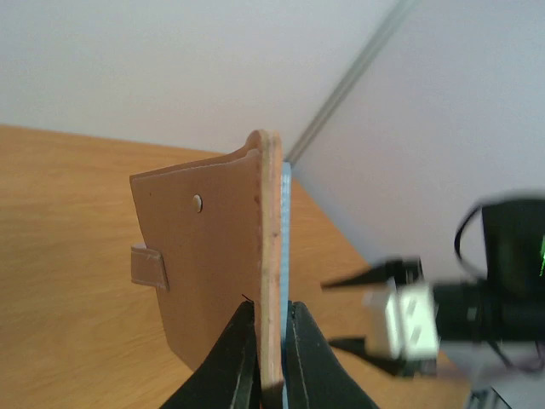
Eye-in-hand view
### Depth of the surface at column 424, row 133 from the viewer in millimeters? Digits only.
773

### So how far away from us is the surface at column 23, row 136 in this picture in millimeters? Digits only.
496

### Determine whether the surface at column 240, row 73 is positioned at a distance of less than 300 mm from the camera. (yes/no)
No

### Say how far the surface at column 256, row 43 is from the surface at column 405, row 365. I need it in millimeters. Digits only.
610

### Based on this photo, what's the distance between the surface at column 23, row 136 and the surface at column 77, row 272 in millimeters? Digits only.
257

